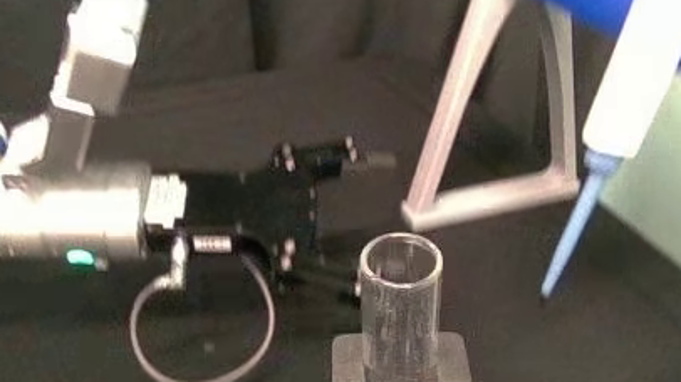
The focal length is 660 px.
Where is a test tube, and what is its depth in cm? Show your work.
Location: (400, 262)
Endpoints: (364, 361), (436, 361)
Span in pixels = 436 - 364 = 72 px
True span: about 1.5 cm
Distance = focal length * true span / span in pixels = 660 * 1.5 / 72 = 13.8 cm
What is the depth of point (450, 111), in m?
0.513
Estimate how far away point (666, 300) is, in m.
0.490
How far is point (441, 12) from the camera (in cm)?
85.3
